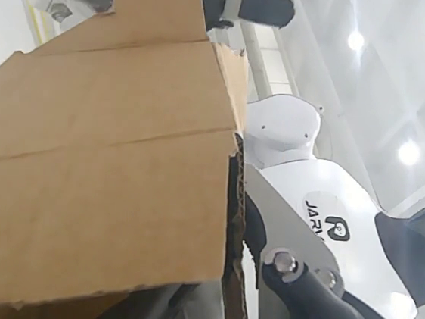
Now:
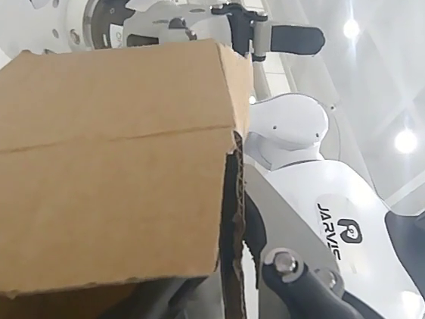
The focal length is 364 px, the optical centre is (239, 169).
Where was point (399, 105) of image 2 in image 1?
[403, 117]
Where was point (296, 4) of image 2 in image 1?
[301, 15]
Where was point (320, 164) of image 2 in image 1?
[310, 163]
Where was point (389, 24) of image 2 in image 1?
[394, 36]
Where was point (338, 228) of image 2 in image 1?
[325, 225]
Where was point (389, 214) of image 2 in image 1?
[380, 215]
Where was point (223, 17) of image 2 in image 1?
moved
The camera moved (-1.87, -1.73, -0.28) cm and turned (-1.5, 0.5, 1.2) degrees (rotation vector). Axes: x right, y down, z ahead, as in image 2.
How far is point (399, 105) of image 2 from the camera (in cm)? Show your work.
Same point in image 1: (403, 117)
Lens distortion: small
Corrected for the turn = (403, 117) rotated by (1.5, -0.5, -1.2) degrees = (399, 104)
Disparity in y = 104 - 105 = -1 px, too small to triangulate
Estimated depth ≈ 467.6 cm
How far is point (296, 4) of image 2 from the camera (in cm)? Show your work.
Same point in image 1: (301, 15)
Lens distortion: small
Corrected for the turn = (301, 15) rotated by (1.5, -0.5, -1.2) degrees = (295, 3)
Disparity in x = 295 - 296 = -1 px, too small to triangulate
Estimated depth ≈ 604.6 cm
